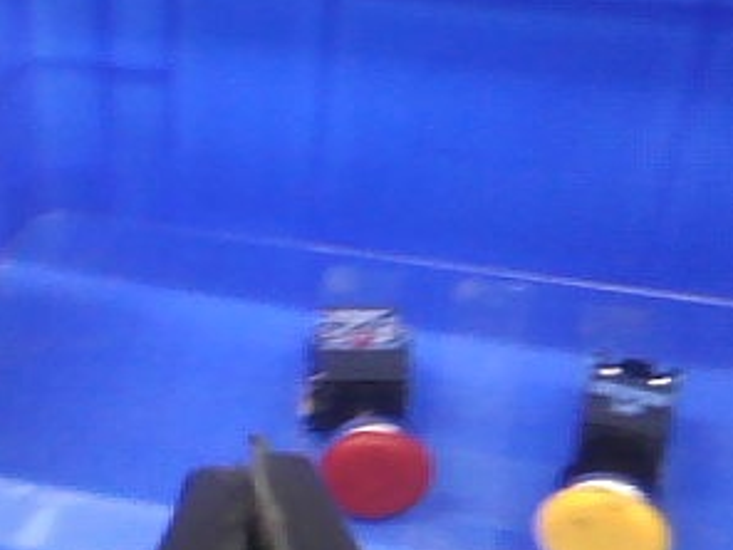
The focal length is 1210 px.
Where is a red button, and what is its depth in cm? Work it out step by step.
Location: (375, 469)
Opposite edges: (344, 437), (410, 503)
Apparent size = √((410 − 344)² + (503 − 437)²) = 93 px
Physical size ≈ 3.1 cm
Distance = focal length × physical size ÷ apparent size = 1210 × 3.1 ÷ 93 = 40.3 cm
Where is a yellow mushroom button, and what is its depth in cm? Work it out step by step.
Location: (600, 531)
Opposite edges: (536, 532), (669, 532)
Apparent size = 669 − 536 = 133 px
Physical size ≈ 3.8 cm
Distance = focal length × physical size ÷ apparent size = 1210 × 3.8 ÷ 133 = 34.6 cm
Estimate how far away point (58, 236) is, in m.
0.51
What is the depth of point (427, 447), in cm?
41.8
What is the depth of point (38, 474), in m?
0.41
